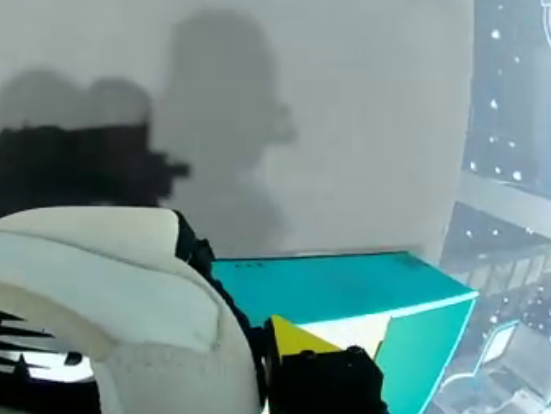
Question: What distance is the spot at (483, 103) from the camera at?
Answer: It's roughly 46.1 centimetres from the lens.

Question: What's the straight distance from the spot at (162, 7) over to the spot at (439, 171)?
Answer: Estimated: 41.3 centimetres.

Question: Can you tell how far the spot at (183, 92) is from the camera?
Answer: Its depth is about 32.2 centimetres.

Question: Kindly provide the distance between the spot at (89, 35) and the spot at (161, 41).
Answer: ~7.4 centimetres

